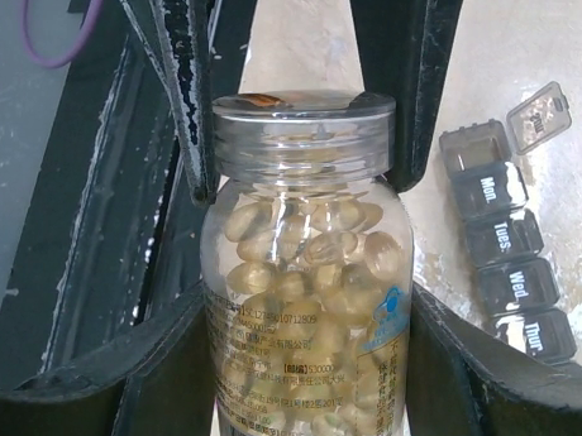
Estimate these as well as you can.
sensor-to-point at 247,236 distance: 10.1 centimetres.
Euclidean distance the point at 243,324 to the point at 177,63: 5.3 centimetres.
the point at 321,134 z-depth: 9.3 centimetres.
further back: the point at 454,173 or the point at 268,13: The point at 268,13.
